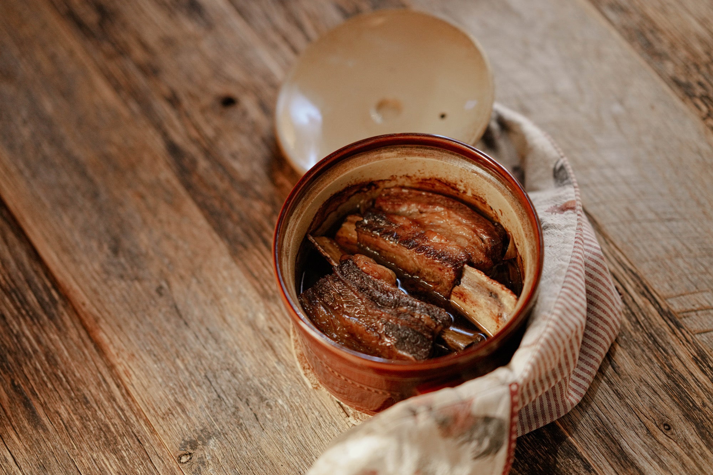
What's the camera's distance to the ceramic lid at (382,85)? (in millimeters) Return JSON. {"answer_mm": 721}
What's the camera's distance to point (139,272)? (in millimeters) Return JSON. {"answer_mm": 703}
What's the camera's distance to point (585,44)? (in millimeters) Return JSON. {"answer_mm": 804}
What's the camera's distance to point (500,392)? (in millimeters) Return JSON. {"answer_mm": 496}
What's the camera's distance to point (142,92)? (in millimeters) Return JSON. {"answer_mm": 814}
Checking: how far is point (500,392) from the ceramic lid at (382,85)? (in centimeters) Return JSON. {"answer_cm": 33.4}
